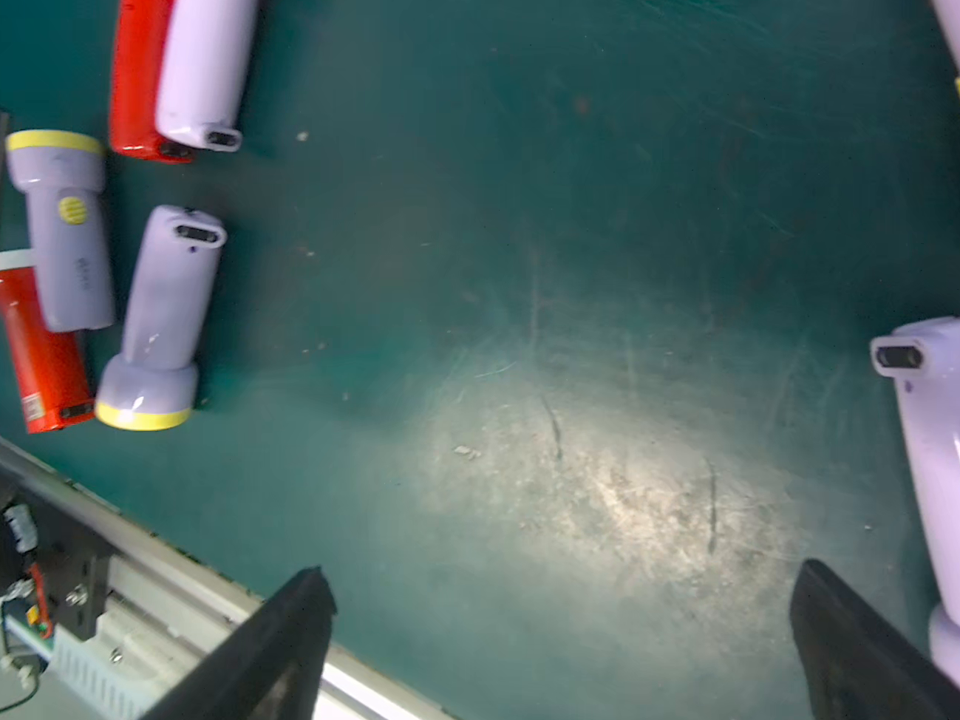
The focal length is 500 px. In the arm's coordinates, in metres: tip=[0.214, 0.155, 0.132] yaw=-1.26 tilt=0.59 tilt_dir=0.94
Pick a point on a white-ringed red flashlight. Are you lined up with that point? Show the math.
White-ringed red flashlight: at (32, 337)
Spot straight below the gripper: (664, 459)
Gap right in the image ≈ -0.406 m
Gap up in the image ≈ 0.043 m
Image right, in the arm's axes = (cos(yaw), sin(yaw)) = (cos(-1.26), sin(-1.26)) = (0.306, -0.952)
Image up, in the arm's axes = (-sin(yaw), cos(yaw)) = (0.952, 0.306)
Move = gap right · image right + gap up · image up = -0.406 · (0.306, -0.952) + 0.043 · (0.952, 0.306) = (-0.083, 0.400) m
New position = tip + move = (0.214, 0.155) + (-0.083, 0.400) = (0.131, 0.555) m
Length of the move = √((-0.083)² + 0.400²) = 0.409 m
Lined up (within 0.02 m)? 0.409 ≥ 0.02, so no
